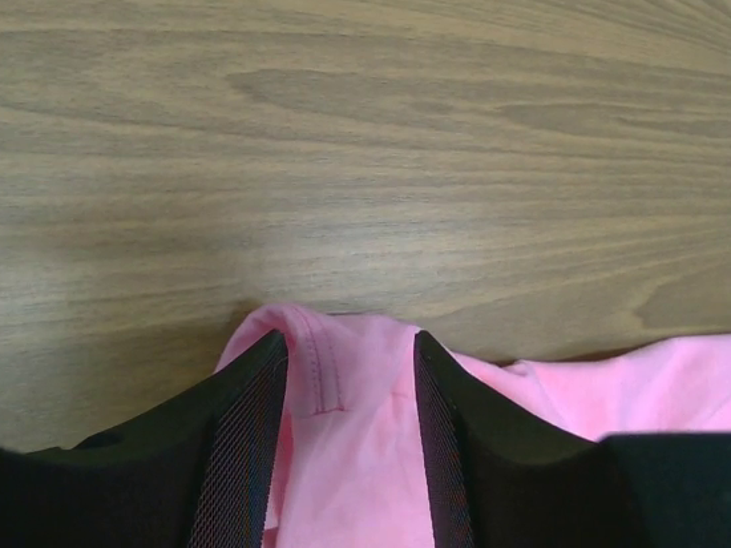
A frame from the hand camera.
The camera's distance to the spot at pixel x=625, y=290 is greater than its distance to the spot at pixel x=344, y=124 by 0.065 m.
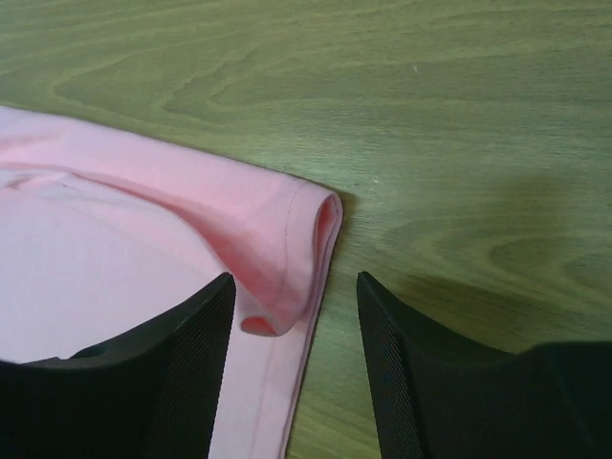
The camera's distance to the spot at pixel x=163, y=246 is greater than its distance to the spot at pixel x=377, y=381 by 0.133 m.
